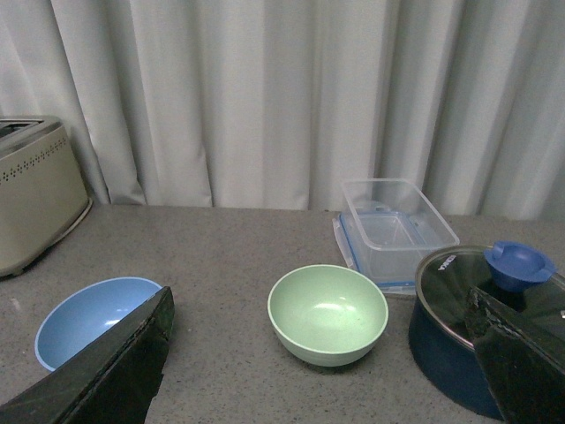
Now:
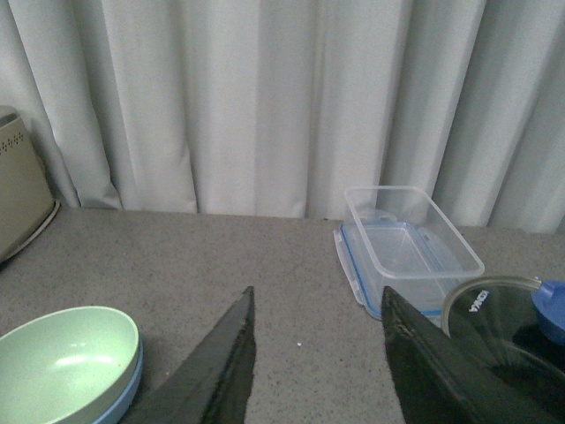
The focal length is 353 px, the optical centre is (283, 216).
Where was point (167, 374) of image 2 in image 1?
[189, 330]
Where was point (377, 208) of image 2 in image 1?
[372, 199]
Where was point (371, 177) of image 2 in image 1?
[366, 171]
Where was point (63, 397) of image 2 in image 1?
hidden
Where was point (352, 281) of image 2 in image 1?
[347, 258]
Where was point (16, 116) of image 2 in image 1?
[60, 124]
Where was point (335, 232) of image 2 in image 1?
[334, 220]
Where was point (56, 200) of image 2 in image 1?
[89, 197]
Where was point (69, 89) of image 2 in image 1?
[104, 100]
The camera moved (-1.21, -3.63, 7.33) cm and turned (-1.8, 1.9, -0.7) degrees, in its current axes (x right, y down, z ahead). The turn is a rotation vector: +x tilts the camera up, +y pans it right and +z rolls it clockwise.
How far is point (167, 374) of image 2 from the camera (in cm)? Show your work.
Same point in image 1: (189, 330)
Lens distortion: small
With the camera's turn undone = (189, 330) rotated by (1.8, -1.9, 0.7) degrees = (176, 318)
Shift in y = 318 − 374 = -56 px
Pixels from centre = 318 − 216 = 102 px
Depth = (focal length × move down − pixels from centre × move ahead) ÷ shift = (353 × (-3.63) − 102 × 7.33) ÷ (-56) = (-1281.39 − 747.66) ÷ (-56) = -2029.05 ÷ (-56) = 36.2 cm
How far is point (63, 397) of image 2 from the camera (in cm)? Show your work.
Same point in image 1: hidden, so can't triangulate
Depth by eye ≈ 32.8 cm
